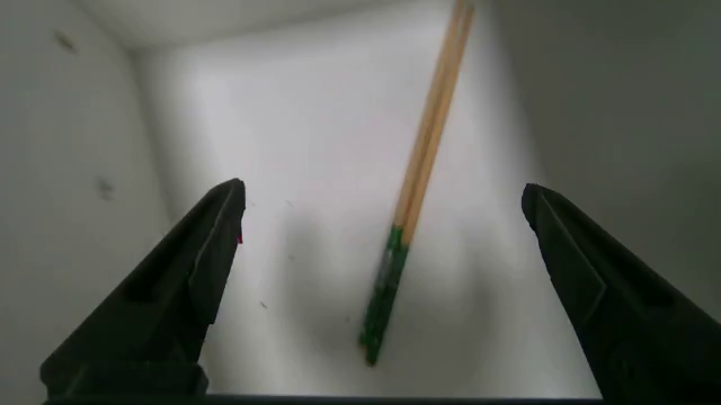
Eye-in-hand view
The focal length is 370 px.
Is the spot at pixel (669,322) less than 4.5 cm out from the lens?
No

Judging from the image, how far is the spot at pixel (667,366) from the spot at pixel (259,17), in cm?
Best guess: 22.1 cm.

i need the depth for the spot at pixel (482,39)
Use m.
About 0.242 m from the camera.

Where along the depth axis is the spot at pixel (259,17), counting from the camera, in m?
It's 0.205 m away.

